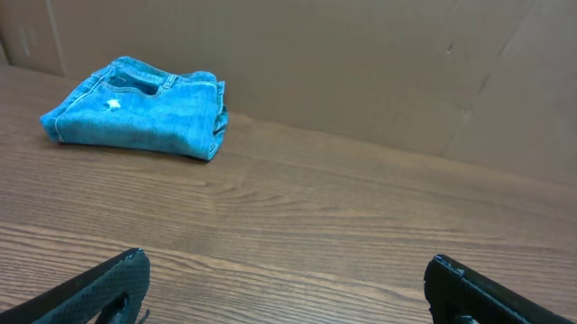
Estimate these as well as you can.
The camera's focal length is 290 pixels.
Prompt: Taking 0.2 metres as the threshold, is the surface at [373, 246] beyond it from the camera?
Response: yep

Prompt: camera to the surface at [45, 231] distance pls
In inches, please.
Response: 10.9 inches

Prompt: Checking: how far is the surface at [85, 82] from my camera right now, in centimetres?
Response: 41.8 centimetres

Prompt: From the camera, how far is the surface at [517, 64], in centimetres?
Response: 54.9 centimetres

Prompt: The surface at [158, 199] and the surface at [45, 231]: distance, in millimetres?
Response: 106 millimetres

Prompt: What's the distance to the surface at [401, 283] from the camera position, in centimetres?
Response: 31.8 centimetres

